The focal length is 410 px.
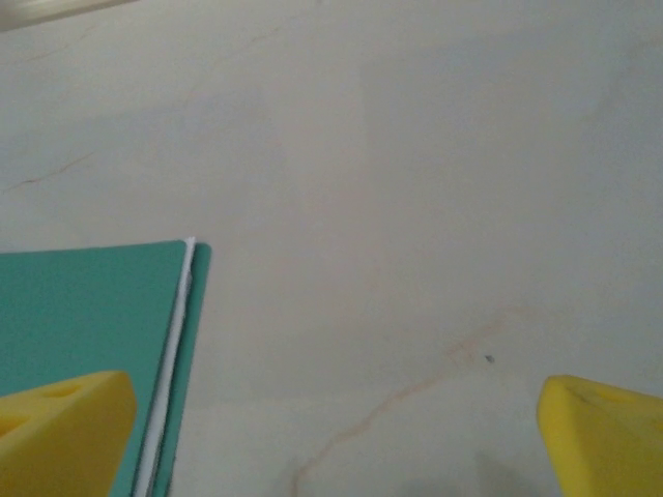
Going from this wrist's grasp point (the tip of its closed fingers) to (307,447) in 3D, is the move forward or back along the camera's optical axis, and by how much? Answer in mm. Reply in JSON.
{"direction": "forward", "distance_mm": 53}

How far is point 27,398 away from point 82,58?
0.36 metres

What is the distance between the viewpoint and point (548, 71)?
232 millimetres

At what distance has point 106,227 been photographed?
0.748ft

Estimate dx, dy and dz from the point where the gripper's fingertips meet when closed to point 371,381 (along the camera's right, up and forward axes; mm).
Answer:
(15, -18, 62)

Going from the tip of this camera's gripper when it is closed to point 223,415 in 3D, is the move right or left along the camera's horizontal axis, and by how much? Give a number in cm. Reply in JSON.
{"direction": "left", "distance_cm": 4.3}

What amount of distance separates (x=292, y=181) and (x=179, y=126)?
0.10 metres

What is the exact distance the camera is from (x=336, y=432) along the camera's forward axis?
0.15m

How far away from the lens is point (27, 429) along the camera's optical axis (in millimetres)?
66

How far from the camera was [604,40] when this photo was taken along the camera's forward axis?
0.781 ft

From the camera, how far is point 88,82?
320mm

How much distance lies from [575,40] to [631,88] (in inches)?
2.01

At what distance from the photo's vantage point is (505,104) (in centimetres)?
22.5

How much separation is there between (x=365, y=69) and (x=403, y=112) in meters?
0.05

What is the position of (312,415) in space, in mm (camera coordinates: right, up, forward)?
(-6, -63, 153)

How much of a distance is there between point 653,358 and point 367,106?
185 mm

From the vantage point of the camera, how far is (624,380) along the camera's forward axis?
0.14 meters

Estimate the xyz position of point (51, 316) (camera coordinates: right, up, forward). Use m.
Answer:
(-0.138, -0.034, 0.200)

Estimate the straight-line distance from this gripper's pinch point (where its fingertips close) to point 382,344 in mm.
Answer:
73

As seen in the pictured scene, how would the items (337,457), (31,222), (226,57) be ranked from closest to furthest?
(337,457) → (31,222) → (226,57)

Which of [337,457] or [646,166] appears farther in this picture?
[646,166]

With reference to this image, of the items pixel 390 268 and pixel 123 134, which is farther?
pixel 123 134

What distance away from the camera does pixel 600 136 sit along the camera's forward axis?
201 mm

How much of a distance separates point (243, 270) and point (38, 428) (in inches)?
5.13

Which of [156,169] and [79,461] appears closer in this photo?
[79,461]

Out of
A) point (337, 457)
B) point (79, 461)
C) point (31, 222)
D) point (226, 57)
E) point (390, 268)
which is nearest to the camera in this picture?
point (79, 461)

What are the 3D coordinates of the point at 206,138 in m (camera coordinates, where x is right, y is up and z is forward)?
(-0.077, 0.070, 0.256)
